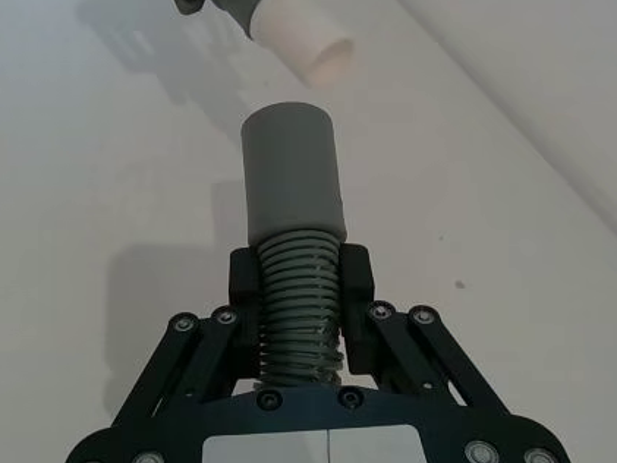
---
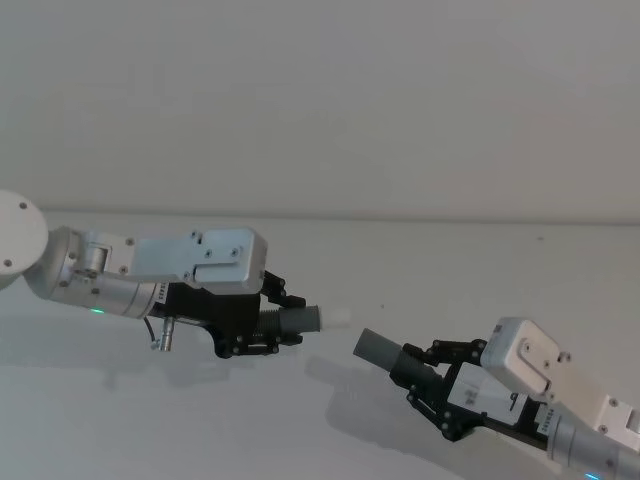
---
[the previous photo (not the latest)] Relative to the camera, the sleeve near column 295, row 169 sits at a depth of 16.8 cm.
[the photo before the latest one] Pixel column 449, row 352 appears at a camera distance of 14.3 cm.
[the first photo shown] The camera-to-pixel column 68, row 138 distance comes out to 29.7 cm.
